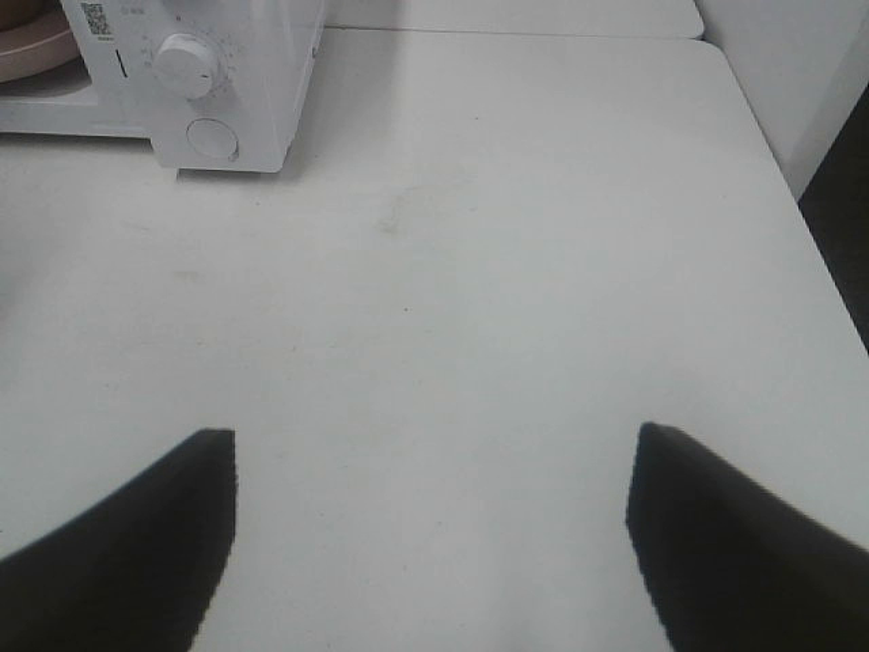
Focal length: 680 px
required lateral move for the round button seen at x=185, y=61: Left.
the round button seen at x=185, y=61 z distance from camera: 42 cm.
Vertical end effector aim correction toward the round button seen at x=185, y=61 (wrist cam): Up.
